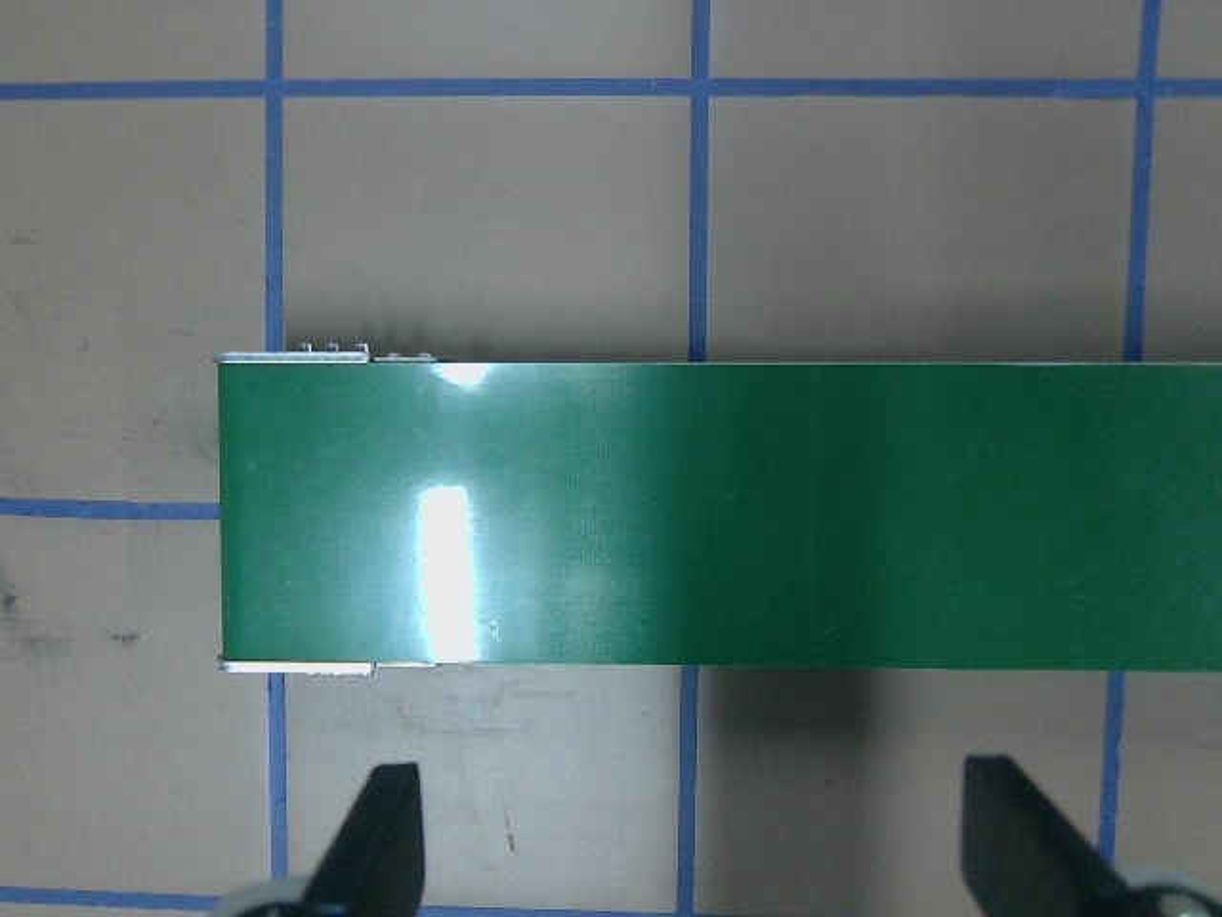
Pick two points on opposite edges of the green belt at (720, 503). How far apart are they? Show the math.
Actual size ≈ 14.7 cm
Endpoints: (720, 662), (721, 364)
Size in the image = √((721 - 720)² + (662 - 364)²) = 298 px
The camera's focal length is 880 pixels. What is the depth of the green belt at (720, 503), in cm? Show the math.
Distance from the camera = focal length × actual size / size in the image = 880 × 14.7 / 298 = 43.4 cm
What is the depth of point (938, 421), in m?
0.427
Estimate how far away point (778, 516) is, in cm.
43.3
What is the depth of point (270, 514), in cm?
44.2
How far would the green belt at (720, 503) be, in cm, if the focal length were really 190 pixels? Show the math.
Distance from the camera = focal length × actual size / size in the image = 190 × 14.7 / 298 = 9.4 cm
